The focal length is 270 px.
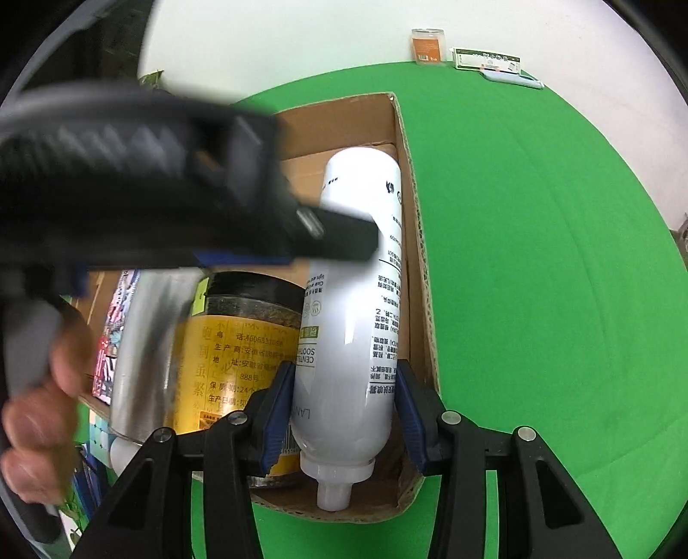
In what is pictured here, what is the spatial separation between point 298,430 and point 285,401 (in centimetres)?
1.4

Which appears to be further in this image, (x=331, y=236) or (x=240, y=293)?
(x=240, y=293)

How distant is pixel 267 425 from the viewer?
0.07 metres

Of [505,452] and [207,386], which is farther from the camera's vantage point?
[207,386]

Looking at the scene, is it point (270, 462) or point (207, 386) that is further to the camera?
point (207, 386)

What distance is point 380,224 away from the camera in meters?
0.11

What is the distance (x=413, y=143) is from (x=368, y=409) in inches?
9.58

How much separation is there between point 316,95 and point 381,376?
1.530 ft

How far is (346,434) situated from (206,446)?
50 mm

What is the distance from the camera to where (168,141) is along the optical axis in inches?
1.69

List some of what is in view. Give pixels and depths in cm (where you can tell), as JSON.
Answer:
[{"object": "white spray bottle", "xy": [357, 301], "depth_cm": 10.1}, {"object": "steel cup", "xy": [146, 353], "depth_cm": 14.9}, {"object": "black lid", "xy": [256, 288], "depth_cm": 13.2}, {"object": "cardboard box", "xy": [419, 241]}, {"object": "green table", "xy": [538, 258]}]

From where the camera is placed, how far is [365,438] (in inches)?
3.53

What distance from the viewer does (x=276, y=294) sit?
0.14 meters

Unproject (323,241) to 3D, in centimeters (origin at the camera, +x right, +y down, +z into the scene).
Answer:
(-0.6, -1.8, 8.2)

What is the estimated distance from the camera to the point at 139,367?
14.2cm

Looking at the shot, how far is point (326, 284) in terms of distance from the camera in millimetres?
106

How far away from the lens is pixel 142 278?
16.0 cm

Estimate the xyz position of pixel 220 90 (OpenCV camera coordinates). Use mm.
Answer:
(-369, -631, 550)
